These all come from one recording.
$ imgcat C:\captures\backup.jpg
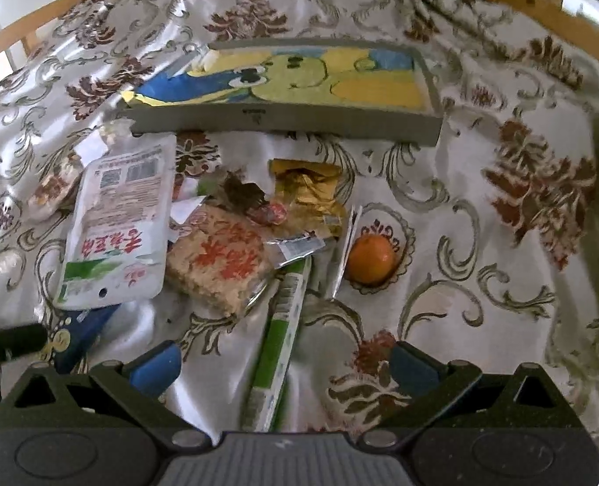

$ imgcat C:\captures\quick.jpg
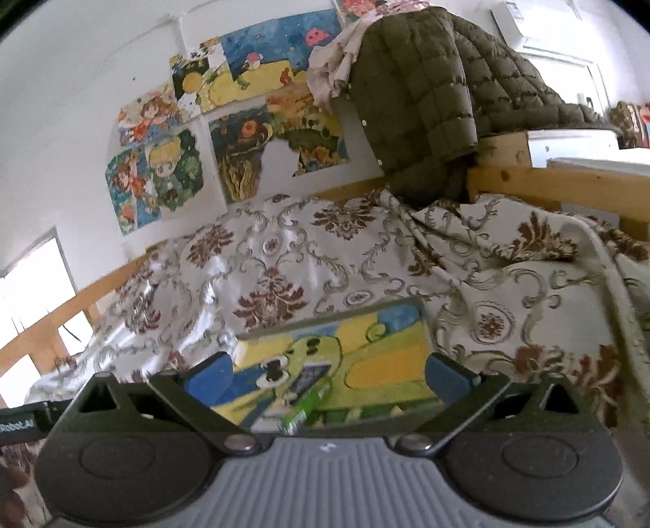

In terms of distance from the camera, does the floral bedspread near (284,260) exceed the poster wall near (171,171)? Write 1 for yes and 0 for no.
0
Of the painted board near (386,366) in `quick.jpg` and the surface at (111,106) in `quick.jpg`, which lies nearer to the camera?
The painted board near (386,366) in `quick.jpg`.
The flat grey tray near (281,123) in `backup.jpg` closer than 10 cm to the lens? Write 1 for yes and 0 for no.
0
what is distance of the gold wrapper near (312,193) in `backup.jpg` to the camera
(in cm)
28.0 cm.
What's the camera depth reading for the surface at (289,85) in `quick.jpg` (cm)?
102.5 cm.
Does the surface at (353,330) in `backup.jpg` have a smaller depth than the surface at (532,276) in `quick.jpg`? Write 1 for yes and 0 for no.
1
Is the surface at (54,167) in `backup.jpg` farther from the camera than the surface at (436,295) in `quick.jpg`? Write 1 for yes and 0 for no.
0
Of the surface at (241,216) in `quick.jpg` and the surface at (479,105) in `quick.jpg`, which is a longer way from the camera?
The surface at (241,216) in `quick.jpg`.
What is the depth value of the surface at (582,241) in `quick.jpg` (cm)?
26.1 cm.
